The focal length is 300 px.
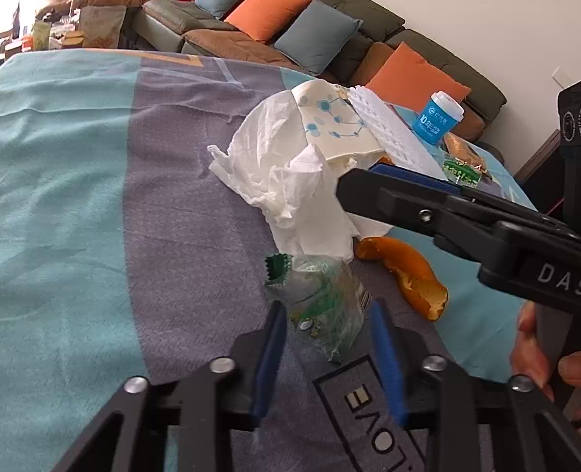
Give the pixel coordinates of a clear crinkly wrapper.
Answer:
(326, 297)

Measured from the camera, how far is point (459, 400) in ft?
0.185

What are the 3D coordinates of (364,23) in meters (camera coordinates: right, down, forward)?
(0.371, -1.181, 1.313)

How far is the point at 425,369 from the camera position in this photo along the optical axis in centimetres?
7.1

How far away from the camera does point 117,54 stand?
0.753ft

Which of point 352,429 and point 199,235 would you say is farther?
point 199,235

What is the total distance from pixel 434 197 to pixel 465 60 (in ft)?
5.787

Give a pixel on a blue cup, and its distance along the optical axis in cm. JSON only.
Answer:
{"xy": [440, 118], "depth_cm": 38.2}

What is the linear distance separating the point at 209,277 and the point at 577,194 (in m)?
0.194

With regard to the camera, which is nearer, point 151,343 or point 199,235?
point 151,343

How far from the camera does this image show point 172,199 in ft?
0.513

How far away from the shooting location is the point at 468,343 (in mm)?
177

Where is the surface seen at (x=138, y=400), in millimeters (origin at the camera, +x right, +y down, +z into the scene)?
(-43, 44, 64)

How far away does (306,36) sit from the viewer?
1319mm

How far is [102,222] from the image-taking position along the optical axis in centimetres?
13.0

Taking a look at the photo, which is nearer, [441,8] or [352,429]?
[352,429]

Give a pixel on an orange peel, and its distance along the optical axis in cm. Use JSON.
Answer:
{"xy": [413, 278], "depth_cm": 17.9}

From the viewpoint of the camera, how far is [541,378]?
3.93 inches

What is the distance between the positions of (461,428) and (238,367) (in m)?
0.061

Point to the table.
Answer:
[35, 210]

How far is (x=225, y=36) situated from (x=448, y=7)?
128.5 centimetres
